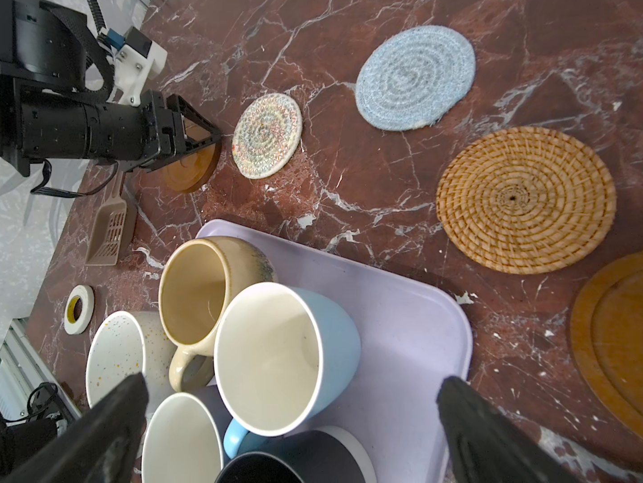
Q1. If we only count the gripper's forward direction, how far is the beige-yellow cup from the fingertips? I need it in inches.
A1. 6.2 in.

Q2. Going 3 in along the direction the fingers point: short of the rattan coaster at pixel [527, 190] still? Write 1 for yes and 0 for no.
A2. 1

Q3. whats the distance to the grey-blue coaster at pixel [417, 76] from the gripper fingers
I need it in inches.
A3. The grey-blue coaster at pixel [417, 76] is 11.6 in away.

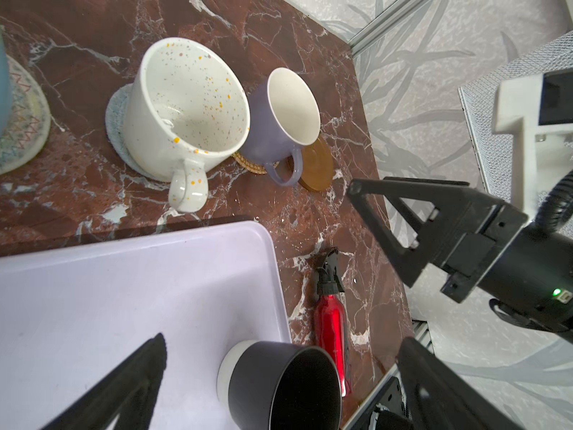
Q4. If we only count the gripper's forward direction, how far is the speckled white cup at pixel [185, 127] from the fingertips? I need it in inches.
A4. 8.7 in.

Q5. Going 20 in along the direction the fingers point: short of the lavender cup at pixel [283, 106] still? Write 1 for yes and 0 for no.
A5. 0

Q6. whats the distance to the tray at pixel [44, 318] from the gripper fingers
I need it in inches.
A6. The tray at pixel [44, 318] is 7.8 in away.

